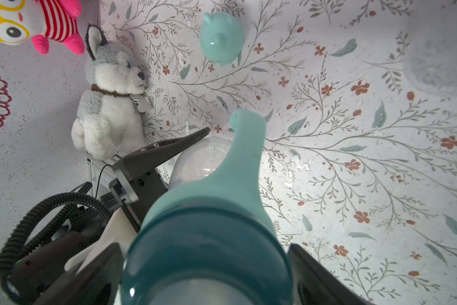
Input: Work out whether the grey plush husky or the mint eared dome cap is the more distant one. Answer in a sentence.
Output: Between the grey plush husky and the mint eared dome cap, the one lying at greater depth is the grey plush husky.
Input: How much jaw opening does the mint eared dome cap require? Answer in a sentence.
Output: The breadth of the mint eared dome cap is about 7.0 centimeters.
